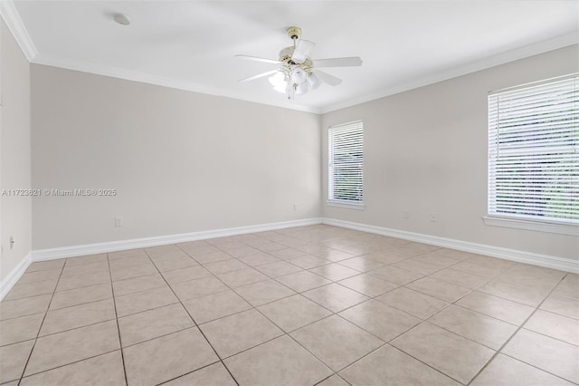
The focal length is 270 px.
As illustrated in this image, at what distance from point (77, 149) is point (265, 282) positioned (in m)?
3.14

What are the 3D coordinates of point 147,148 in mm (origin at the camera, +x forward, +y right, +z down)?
(4098, -2165, -685)

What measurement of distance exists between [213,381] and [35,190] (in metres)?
3.58

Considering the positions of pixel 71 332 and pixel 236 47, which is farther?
pixel 236 47

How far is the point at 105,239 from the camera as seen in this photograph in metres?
3.80

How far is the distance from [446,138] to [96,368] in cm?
458

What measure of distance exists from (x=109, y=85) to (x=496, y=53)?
5.18 metres

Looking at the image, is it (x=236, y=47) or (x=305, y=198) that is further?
(x=305, y=198)

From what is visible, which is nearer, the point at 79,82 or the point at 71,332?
the point at 71,332

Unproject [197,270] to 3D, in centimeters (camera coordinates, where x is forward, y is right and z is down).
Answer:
(305, -105, 88)

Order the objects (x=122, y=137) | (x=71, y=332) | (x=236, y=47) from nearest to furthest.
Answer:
(x=71, y=332) < (x=236, y=47) < (x=122, y=137)

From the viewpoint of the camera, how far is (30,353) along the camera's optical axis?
159cm

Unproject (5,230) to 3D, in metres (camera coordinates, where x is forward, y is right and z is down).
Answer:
(2.54, -2.68, 0.36)

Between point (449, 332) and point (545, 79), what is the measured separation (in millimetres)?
3220

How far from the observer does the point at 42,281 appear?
272 cm

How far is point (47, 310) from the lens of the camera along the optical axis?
6.97 ft

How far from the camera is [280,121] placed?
5.52 metres

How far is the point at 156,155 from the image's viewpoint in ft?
13.7

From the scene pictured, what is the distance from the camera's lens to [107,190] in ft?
12.5

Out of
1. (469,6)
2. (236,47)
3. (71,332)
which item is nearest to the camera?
(71,332)

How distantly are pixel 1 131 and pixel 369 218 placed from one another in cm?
508

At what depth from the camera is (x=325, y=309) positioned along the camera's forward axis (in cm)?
214

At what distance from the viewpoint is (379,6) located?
2477 mm
